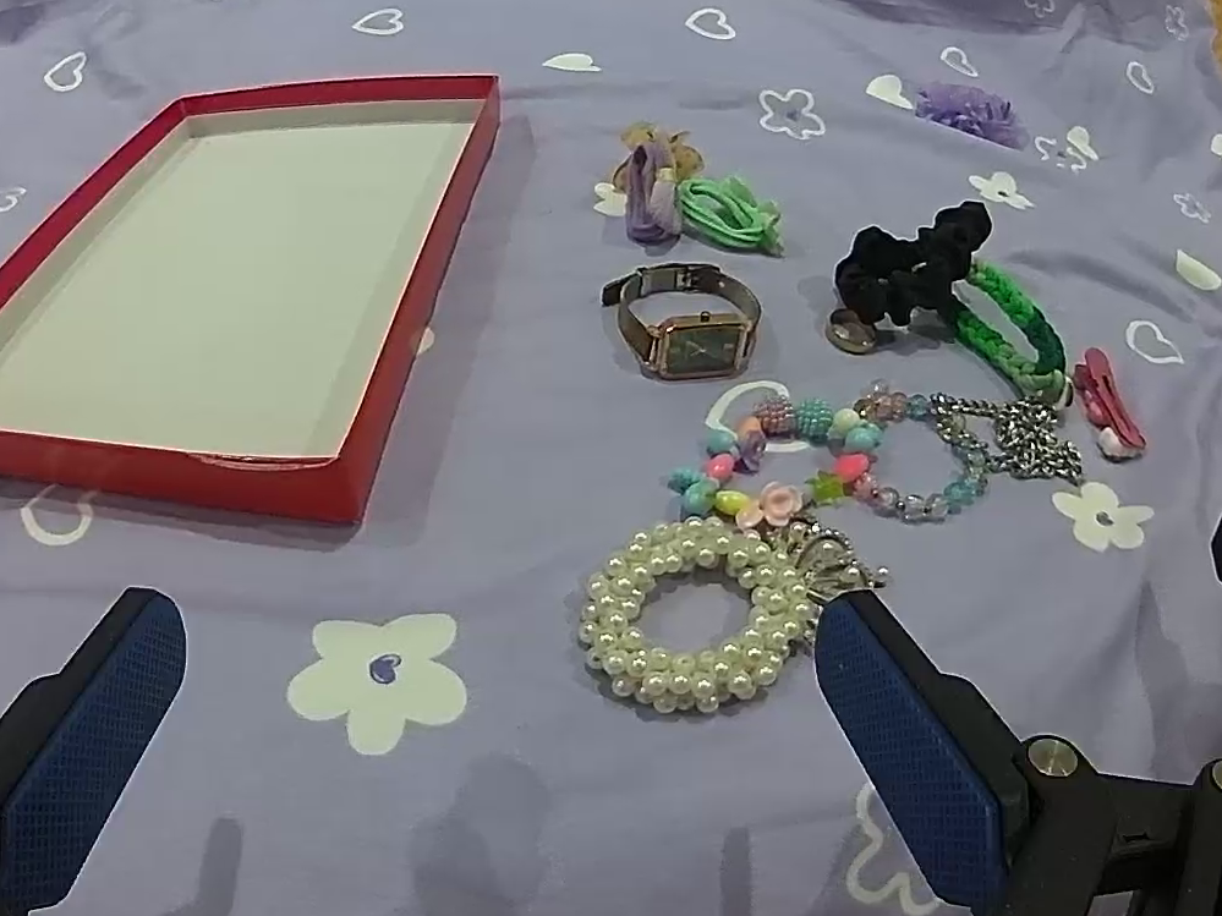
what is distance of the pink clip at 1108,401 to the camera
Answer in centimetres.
24.4 centimetres.

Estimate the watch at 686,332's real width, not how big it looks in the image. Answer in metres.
0.056 metres.

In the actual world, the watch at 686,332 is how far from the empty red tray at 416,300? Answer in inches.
3.9 inches.

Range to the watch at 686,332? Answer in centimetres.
26.4 centimetres.

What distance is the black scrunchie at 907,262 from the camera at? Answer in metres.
0.282 metres.

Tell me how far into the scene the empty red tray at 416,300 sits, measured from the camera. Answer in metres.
0.272 metres.

